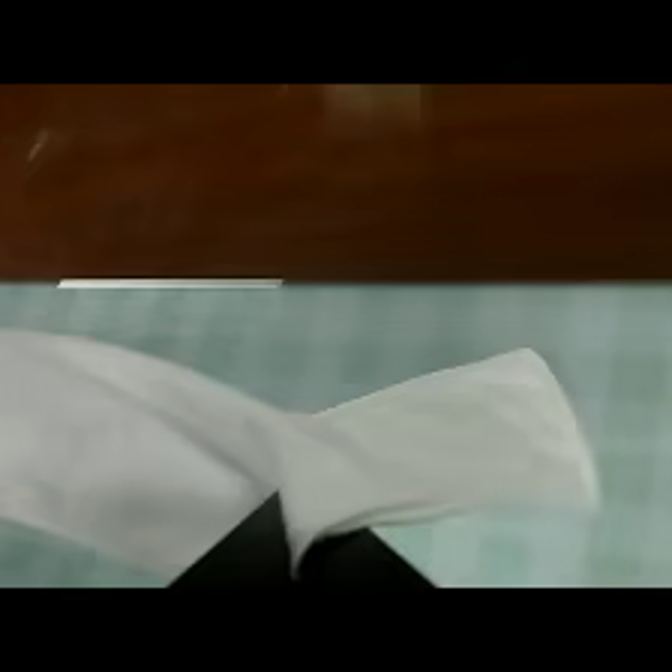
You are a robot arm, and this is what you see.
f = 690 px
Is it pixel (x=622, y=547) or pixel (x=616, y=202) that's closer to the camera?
Pixel (x=622, y=547).

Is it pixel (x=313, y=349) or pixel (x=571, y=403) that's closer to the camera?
Pixel (x=571, y=403).

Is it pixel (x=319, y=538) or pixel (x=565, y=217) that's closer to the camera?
Pixel (x=319, y=538).

